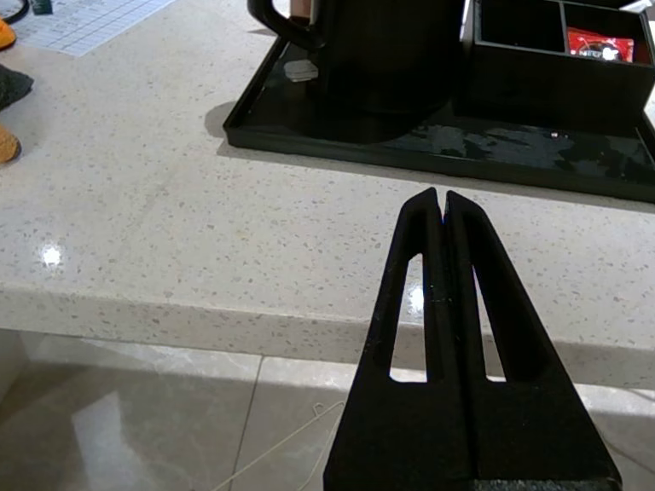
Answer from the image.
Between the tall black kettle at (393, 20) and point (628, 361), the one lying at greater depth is the tall black kettle at (393, 20).
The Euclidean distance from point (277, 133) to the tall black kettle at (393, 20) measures 12.6 centimeters.
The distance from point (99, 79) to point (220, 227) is 23.0 centimeters.
